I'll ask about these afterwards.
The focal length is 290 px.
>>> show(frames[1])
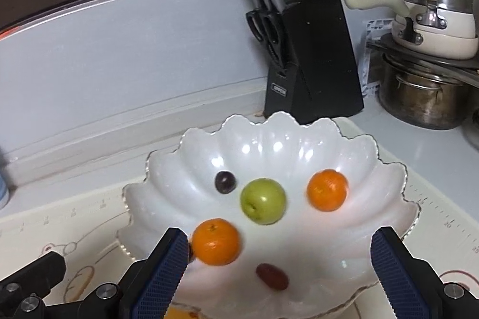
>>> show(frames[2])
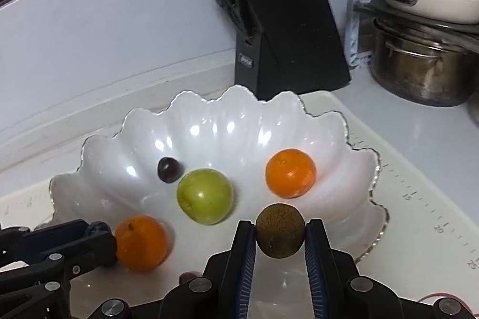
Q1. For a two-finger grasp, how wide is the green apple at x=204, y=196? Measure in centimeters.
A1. 5.0 centimetres.

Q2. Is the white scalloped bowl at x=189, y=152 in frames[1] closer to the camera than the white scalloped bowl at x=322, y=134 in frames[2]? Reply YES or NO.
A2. NO.

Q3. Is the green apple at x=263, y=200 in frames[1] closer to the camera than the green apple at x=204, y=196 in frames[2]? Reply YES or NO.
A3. NO.

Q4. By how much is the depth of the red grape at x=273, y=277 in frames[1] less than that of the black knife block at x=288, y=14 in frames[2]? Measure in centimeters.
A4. 10.3 centimetres.

